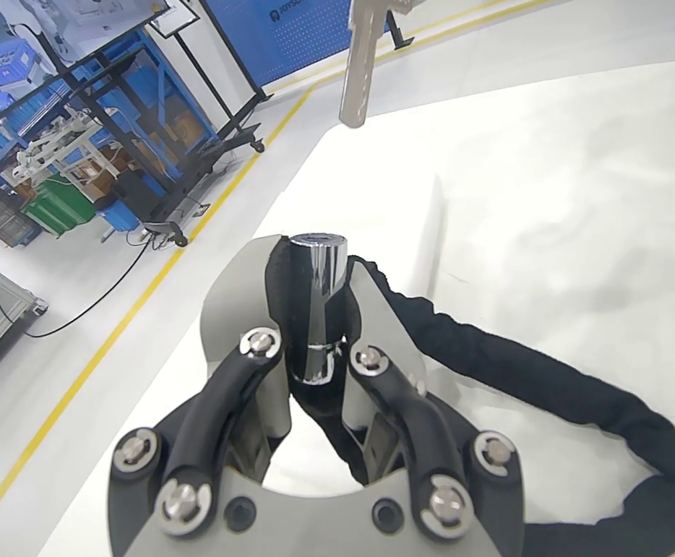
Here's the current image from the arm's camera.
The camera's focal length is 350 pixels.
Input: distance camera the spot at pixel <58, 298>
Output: about 2361 mm
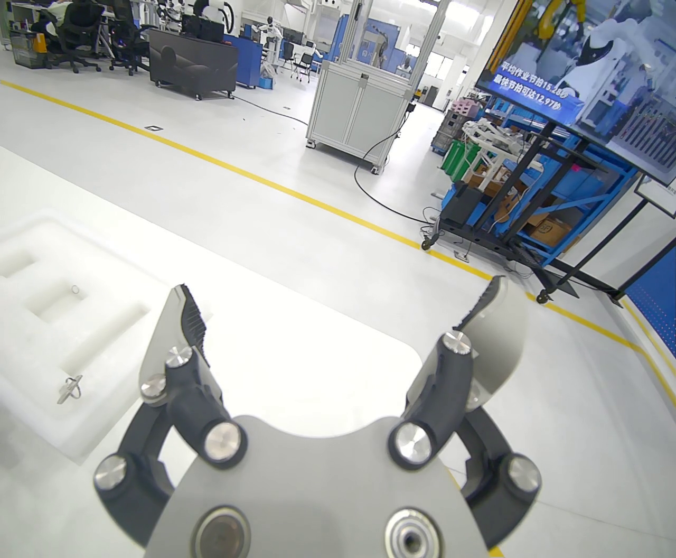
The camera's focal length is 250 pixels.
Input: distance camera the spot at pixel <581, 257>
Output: about 2199 mm
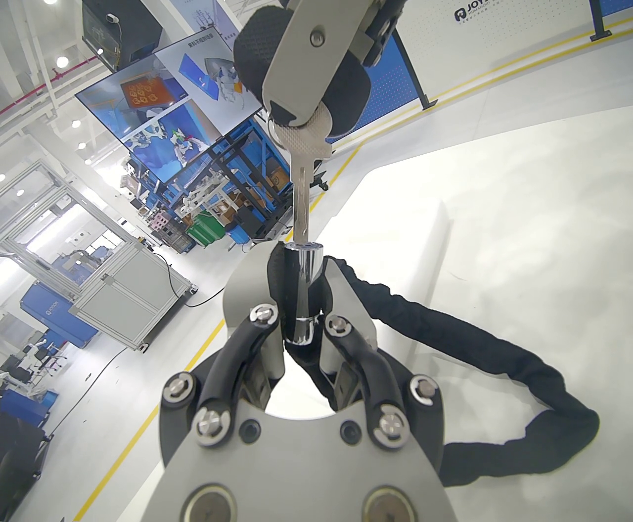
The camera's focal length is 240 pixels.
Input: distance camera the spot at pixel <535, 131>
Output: about 362 mm
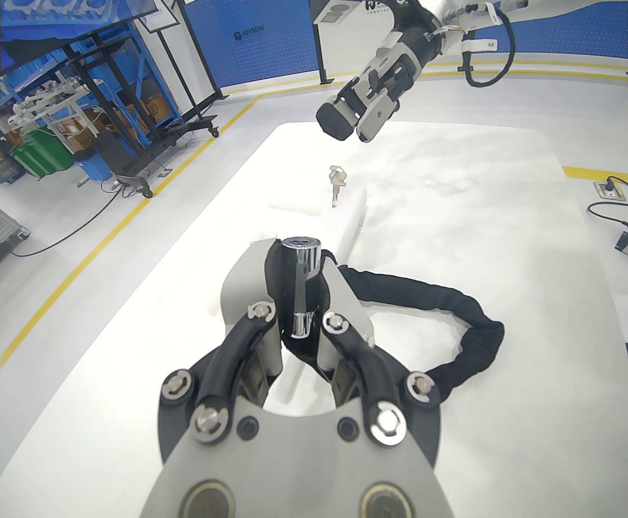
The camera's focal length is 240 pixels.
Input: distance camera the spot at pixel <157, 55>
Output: about 2307 mm
